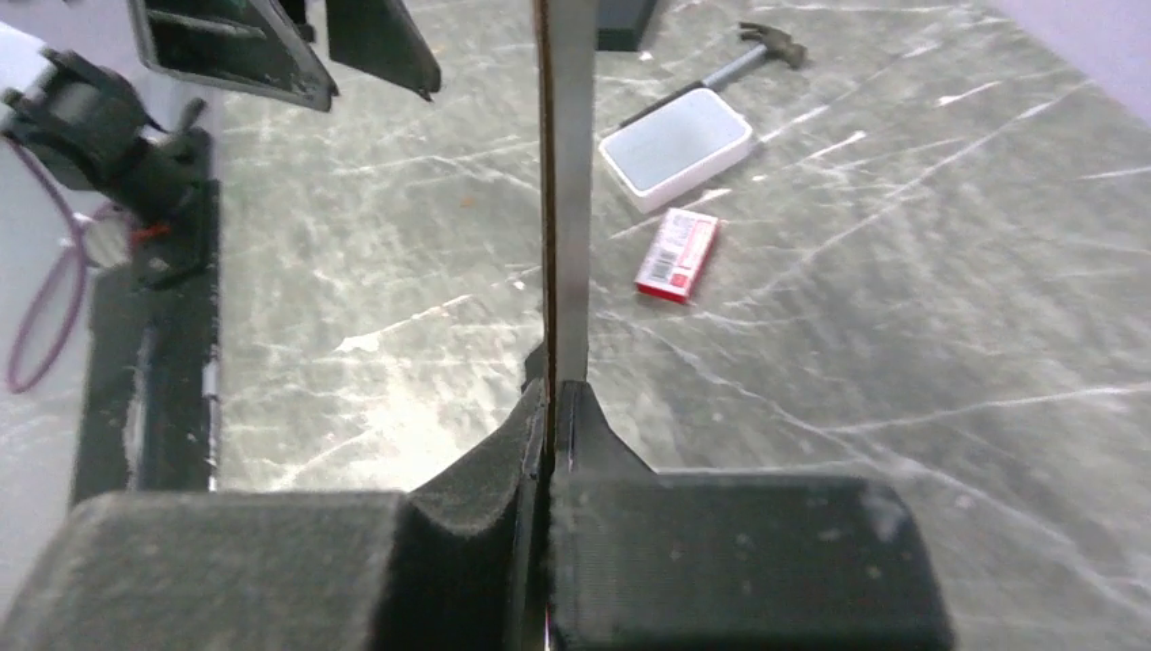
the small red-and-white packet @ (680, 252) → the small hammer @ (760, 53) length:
8.6 inches
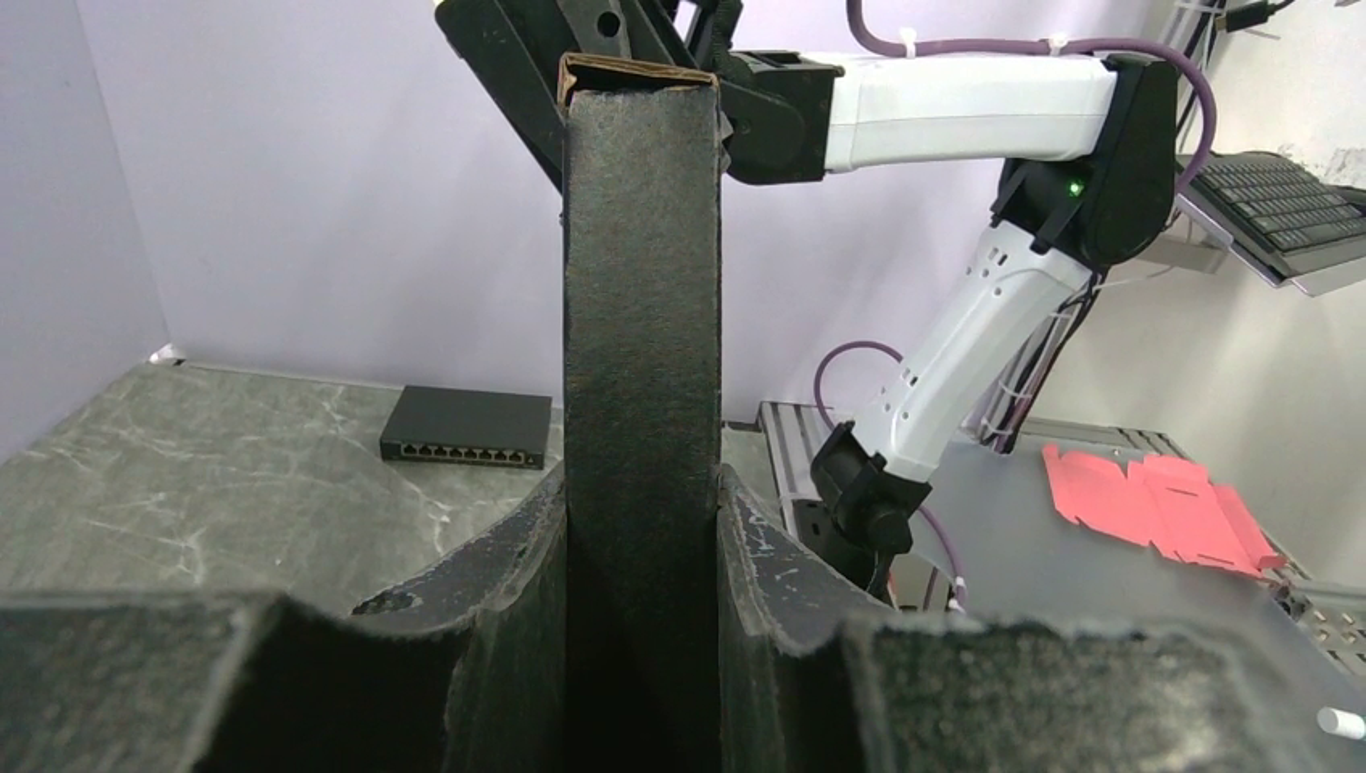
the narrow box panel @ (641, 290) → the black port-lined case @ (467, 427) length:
25.1 inches
